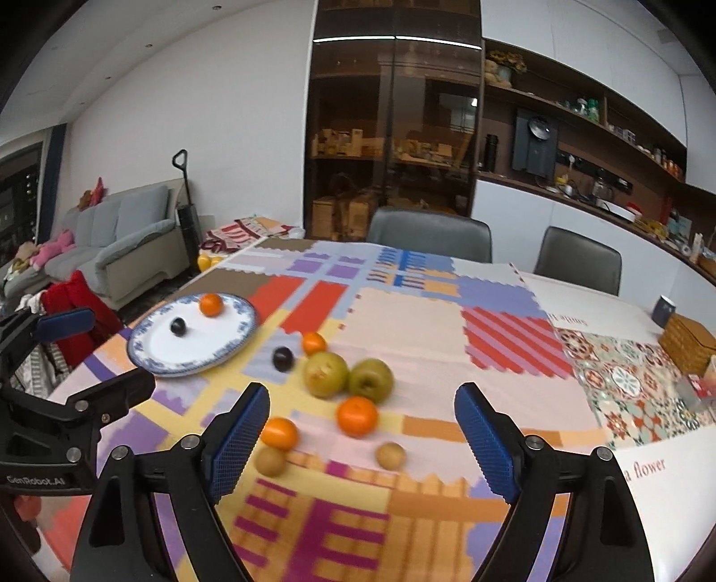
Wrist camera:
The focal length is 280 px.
### Estimate the camera's range to the surface at (459, 251). Measure in metres.
0.76 m.

### depth from camera for the surface at (395, 542)
Measure in metres.
0.16 m.

### Is the surface at (303, 292) or is the surface at (540, 288) the farther one from the camera?
The surface at (540, 288).

### Estimate depth: the surface at (439, 518). Measure in metres.
0.18 m.

### Say the depth of the surface at (264, 440). Measure in metres.
0.22 m.

### what depth is the surface at (430, 78) at
Measure in metres.
0.96 m.

### Measure how far the surface at (430, 78) and the surface at (540, 288) are from each other. Measure in metres.
1.13 m.

